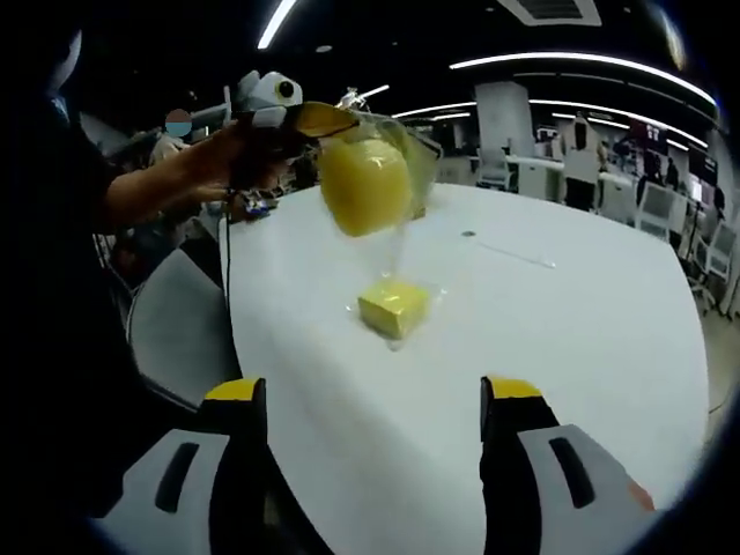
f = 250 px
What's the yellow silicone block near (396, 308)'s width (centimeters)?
Around 9.3 cm across.

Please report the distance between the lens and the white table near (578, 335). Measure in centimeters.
Maybe 25.4 cm.

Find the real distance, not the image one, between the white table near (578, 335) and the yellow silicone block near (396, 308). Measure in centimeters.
I'd say 28.3 cm.

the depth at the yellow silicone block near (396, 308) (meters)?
0.329 m or so.

